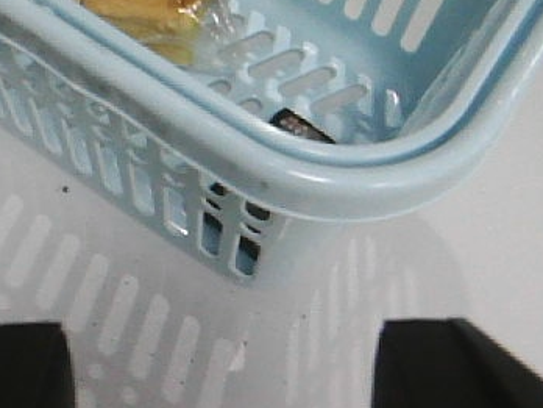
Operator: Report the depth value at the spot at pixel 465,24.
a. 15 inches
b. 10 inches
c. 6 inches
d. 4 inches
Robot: a
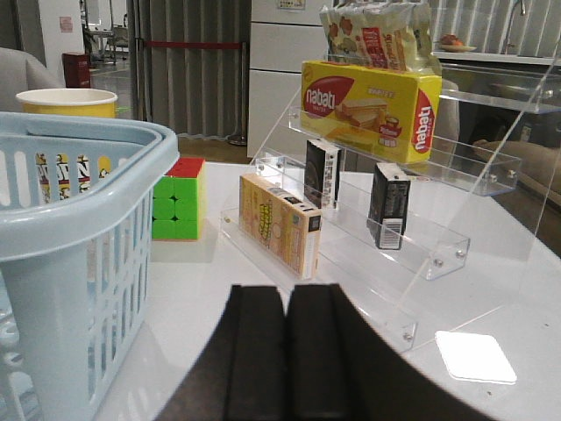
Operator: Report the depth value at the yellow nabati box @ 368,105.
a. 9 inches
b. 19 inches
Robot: b
